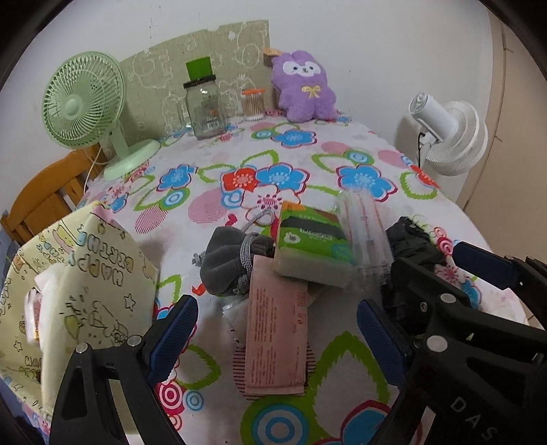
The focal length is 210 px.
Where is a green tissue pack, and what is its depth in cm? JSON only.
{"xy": [312, 249], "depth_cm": 12.7}
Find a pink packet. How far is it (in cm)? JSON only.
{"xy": [278, 308], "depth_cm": 12.8}
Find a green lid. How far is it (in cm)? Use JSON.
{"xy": [198, 68], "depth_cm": 29.7}
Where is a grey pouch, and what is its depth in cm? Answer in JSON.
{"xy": [221, 271], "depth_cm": 14.8}
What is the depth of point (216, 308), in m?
0.159
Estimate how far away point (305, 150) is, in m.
0.314
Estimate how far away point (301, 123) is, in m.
0.411
